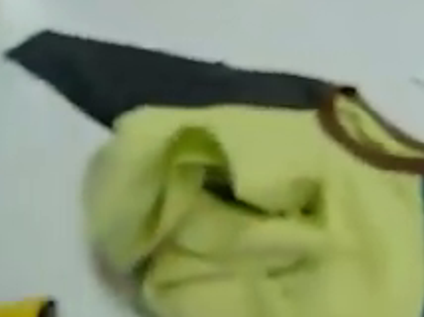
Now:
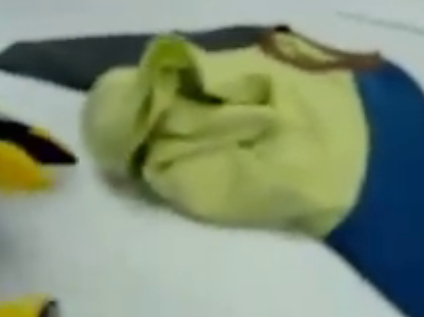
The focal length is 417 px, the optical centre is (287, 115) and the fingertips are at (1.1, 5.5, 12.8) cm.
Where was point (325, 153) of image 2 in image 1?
[375, 294]
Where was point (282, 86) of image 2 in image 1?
[336, 187]
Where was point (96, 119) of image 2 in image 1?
[98, 197]
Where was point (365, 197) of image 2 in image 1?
out of view
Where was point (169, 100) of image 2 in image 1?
[188, 202]
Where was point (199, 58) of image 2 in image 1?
[232, 153]
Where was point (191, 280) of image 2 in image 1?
out of view
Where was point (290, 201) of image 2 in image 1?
out of view
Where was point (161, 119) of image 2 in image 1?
[173, 230]
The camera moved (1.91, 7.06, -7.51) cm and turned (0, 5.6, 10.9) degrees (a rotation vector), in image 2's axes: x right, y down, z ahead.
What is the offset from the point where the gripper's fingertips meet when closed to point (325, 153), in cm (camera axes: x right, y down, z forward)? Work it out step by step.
In image 1: (375, 294)
Lens distortion: too large to triangulate
Depth by eye ≈ 29.7 cm
Right of the camera = (x - centre x) * depth / focal length = (325 - 287) * 29.7 / 417 = 2.7 cm
Down from the camera = (y - centre y) * depth / focal length = (153 - 115) * 29.7 / 417 = 2.7 cm
Offset = (right, down, depth) - fingertips = (2.7, 2.7, 29.7) - (1.1, 5.5, 12.8) = (1.6, -2.8, 16.9) cm
Between the fingers? no
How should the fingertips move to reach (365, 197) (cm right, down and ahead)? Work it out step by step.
In image 1: out of view, so can't triangulate
Depth by eye ≈ 26.0 cm
Right of the camera ≈ 5.0 cm
Down from the camera ≈ 5.2 cm
Offset = (right, down, depth) - fingertips = (5.0, 5.2, 26.0) - (1.1, 5.5, 12.8) = (3.9, -0.3, 13.2) cm
Between the fingers? no
